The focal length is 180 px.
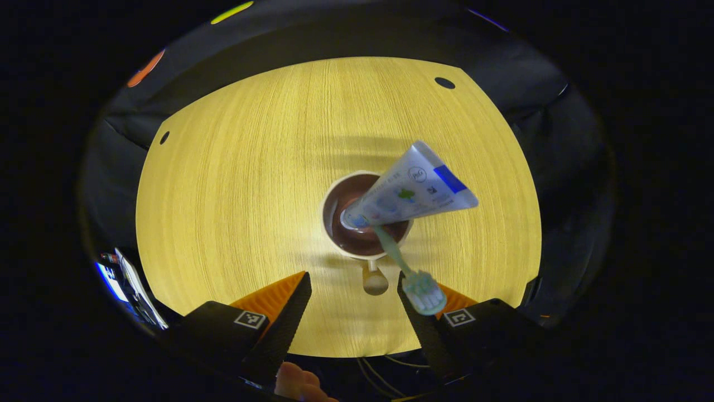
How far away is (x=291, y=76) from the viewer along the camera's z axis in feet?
0.867

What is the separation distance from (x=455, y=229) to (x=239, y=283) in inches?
13.65

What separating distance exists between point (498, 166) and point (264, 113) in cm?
46.0

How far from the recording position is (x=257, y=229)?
0.226 m

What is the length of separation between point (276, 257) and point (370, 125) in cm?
26.1

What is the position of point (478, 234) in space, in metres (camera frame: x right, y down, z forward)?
(0.203, 0.056, 0.241)

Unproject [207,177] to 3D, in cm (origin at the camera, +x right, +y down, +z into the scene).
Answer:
(-25.9, -5.4, 22.8)

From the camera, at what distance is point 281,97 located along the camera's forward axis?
0.832 feet

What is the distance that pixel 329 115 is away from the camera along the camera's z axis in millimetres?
250

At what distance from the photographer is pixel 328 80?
0.265 meters

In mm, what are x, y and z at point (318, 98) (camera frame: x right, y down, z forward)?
(-65, -209, 255)

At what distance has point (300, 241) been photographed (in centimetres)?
22.9

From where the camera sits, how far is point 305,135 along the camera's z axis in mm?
241

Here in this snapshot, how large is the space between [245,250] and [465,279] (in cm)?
35.3

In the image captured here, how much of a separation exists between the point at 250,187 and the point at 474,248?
1.197 ft

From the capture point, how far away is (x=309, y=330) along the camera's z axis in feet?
0.675

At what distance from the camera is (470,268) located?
23.4cm

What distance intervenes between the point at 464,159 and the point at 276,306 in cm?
33.2
